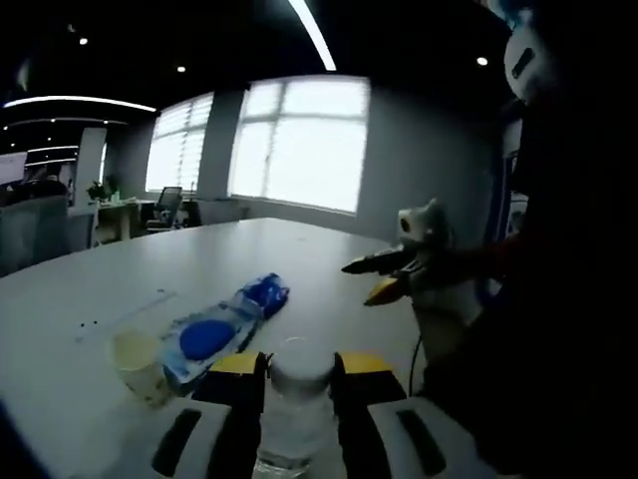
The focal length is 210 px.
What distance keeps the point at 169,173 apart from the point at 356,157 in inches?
129.13

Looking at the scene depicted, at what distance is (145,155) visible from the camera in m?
3.23

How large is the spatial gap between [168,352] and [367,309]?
0.42 meters

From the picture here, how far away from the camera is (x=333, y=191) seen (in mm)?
2238

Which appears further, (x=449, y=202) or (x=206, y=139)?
(x=206, y=139)

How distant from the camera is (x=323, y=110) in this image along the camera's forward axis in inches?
80.62

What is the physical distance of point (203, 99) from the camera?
8.271 ft

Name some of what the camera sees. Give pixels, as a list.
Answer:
- clear water bottle (295, 405)

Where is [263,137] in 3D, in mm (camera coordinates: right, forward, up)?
(-591, 2363, 1479)

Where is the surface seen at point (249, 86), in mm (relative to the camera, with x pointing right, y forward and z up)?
(-863, 2239, 2391)

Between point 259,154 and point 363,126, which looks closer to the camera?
point 363,126

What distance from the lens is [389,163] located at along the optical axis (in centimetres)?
192.7

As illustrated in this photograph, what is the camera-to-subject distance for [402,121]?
177.3 cm

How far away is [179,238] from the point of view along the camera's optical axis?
0.84m

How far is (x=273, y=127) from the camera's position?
7.496 ft

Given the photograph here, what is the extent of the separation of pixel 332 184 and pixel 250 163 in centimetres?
113.5

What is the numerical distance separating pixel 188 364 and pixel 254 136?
280.7cm

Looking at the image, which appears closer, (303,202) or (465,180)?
(465,180)
